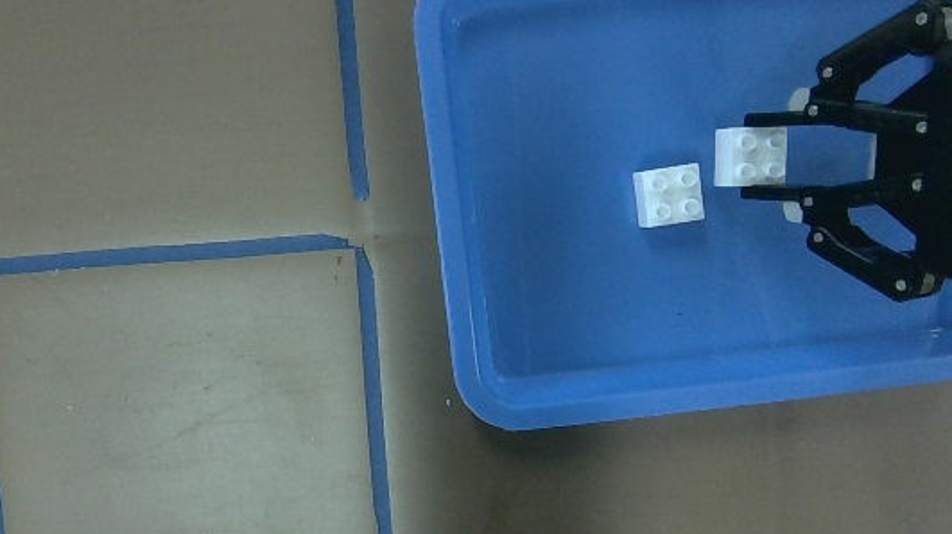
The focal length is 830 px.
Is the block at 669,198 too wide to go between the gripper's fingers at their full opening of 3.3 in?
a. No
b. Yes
a

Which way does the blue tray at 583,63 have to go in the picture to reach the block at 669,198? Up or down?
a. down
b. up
a

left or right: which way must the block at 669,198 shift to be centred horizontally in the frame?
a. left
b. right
a

